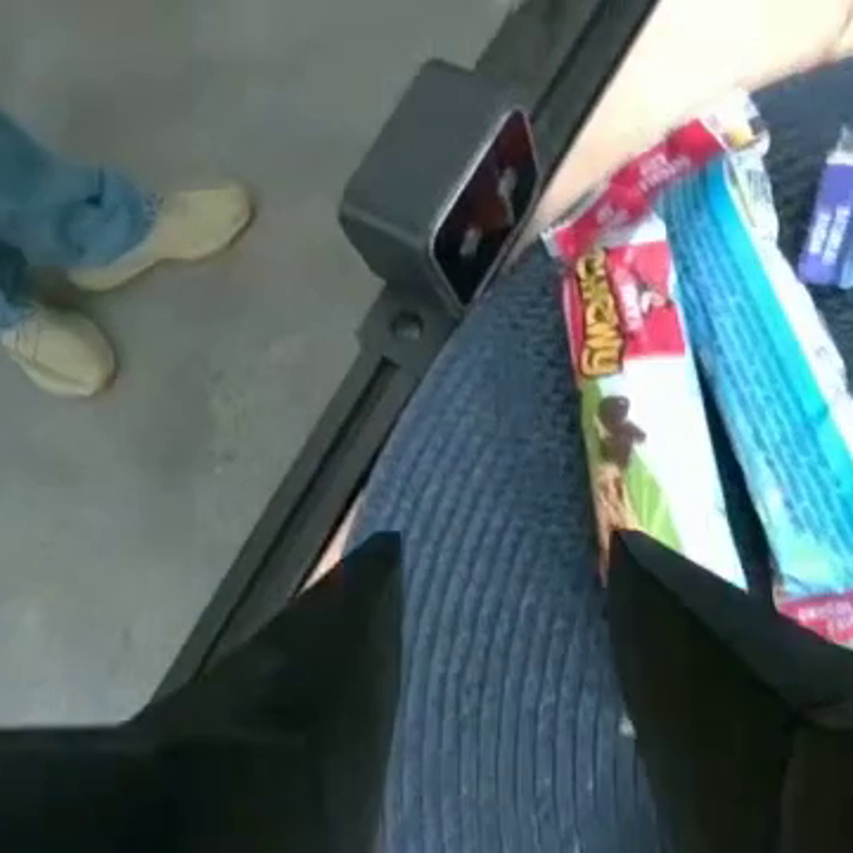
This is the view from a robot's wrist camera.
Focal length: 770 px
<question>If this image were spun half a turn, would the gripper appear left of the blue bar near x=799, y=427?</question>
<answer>No</answer>
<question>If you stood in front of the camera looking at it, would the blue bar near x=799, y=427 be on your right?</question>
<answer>No</answer>
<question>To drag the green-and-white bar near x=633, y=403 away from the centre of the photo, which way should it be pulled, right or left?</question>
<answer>Right</answer>
